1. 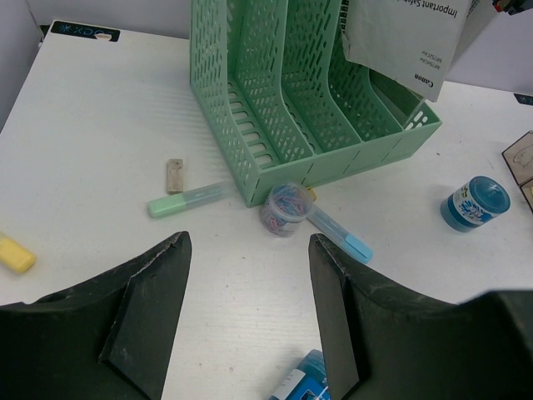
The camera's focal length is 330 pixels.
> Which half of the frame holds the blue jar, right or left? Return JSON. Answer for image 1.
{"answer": "right"}
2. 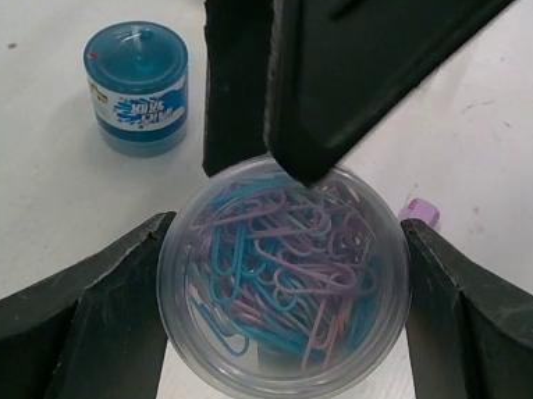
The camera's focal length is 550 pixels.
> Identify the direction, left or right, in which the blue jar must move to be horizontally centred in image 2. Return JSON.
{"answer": "right"}
